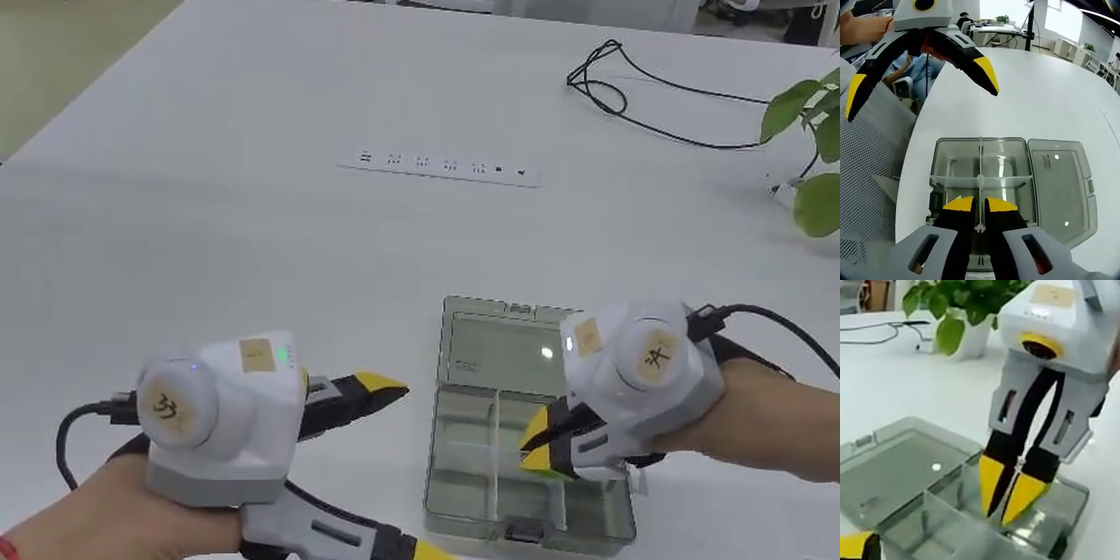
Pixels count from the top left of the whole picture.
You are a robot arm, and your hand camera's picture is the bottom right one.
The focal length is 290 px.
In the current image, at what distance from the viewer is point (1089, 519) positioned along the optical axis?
0.28 meters

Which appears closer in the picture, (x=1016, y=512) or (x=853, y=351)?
(x=1016, y=512)

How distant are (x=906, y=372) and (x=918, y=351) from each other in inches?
6.26

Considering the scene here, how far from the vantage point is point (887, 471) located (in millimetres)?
274

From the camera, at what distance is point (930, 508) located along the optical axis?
226mm

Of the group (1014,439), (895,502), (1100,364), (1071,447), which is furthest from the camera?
(895,502)

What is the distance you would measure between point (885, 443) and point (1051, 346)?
231mm

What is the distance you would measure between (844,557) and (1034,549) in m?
0.20

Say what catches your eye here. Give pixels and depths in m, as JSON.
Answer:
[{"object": "box", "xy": [891, 473], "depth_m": 0.273}]

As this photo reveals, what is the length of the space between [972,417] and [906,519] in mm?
260

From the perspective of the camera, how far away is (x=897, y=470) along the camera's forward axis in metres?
0.28

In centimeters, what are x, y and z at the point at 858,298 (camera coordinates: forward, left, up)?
(266.3, 134.1, 123.4)

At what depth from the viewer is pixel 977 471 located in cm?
28.6

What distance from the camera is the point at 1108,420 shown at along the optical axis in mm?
533

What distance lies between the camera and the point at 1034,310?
0.491 ft

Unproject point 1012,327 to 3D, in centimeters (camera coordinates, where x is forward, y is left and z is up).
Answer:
(16.0, -1.8, 5.4)

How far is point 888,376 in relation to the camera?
551 mm

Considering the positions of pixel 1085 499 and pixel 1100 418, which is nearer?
pixel 1085 499
